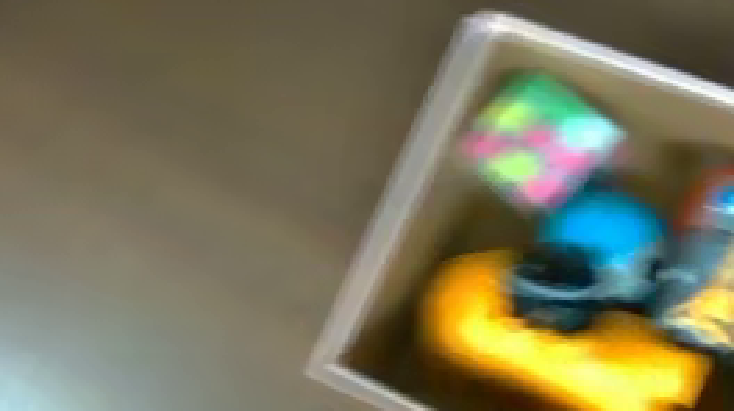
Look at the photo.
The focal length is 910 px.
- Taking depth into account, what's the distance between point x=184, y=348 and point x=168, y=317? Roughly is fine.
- 22 mm
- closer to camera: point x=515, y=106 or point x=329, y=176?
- point x=515, y=106
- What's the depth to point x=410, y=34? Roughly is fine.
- 560 mm
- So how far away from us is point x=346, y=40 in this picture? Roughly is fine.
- 571 mm
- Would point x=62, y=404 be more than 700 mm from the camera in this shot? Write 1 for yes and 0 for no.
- 0
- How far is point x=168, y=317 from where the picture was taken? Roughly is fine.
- 555 mm
